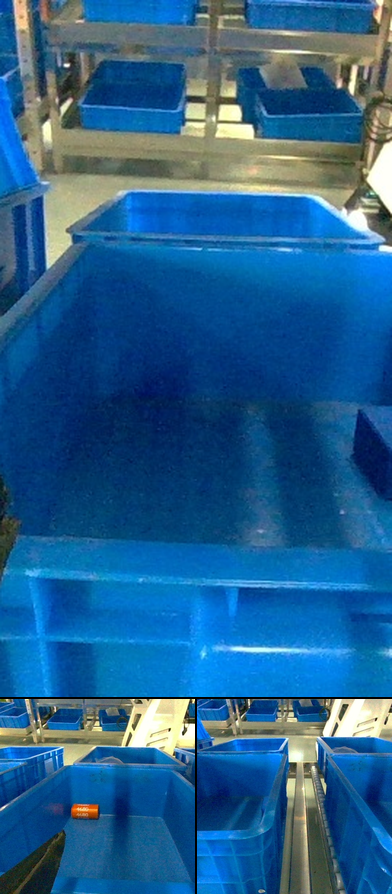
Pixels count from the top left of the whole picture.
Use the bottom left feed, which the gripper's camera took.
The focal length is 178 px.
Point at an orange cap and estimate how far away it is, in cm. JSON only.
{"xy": [85, 811], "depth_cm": 52.0}
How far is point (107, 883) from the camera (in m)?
0.14
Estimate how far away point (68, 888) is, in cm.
14.1
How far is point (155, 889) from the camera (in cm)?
14.2
